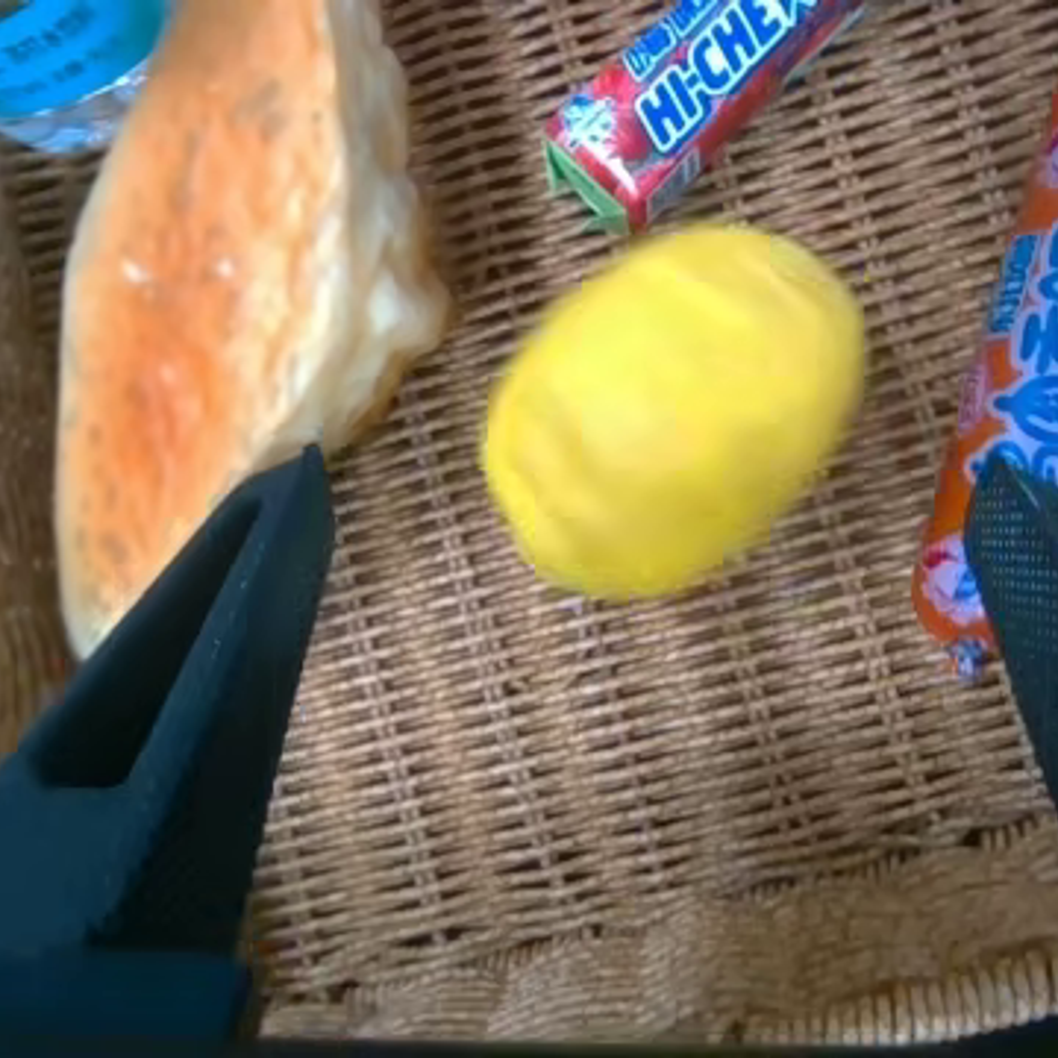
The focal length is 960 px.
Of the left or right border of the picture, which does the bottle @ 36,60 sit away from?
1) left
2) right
2
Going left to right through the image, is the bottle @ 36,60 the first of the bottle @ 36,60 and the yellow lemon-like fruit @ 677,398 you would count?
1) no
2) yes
2
